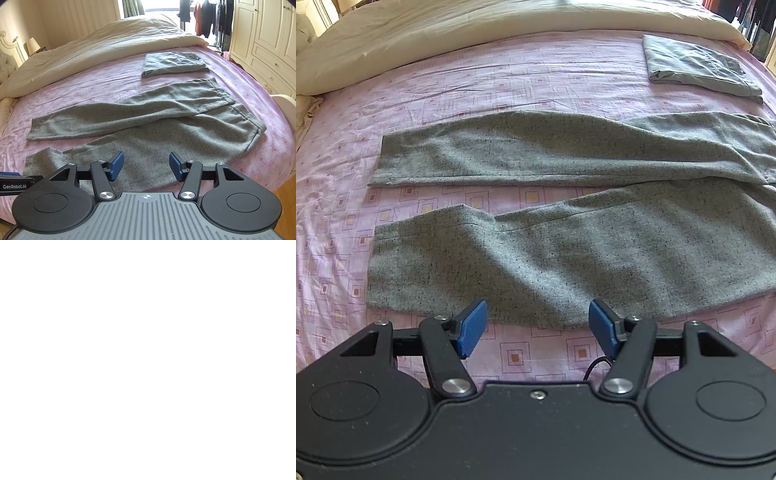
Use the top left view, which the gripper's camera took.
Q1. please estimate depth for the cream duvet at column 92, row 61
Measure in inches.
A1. 29.5 in

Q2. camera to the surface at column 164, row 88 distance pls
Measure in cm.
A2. 49.4 cm

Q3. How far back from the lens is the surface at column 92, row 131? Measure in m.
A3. 0.411 m

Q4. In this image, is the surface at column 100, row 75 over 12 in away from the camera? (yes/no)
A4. yes

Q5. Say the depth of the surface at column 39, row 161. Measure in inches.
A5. 14.0 in

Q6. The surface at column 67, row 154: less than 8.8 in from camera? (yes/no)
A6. no

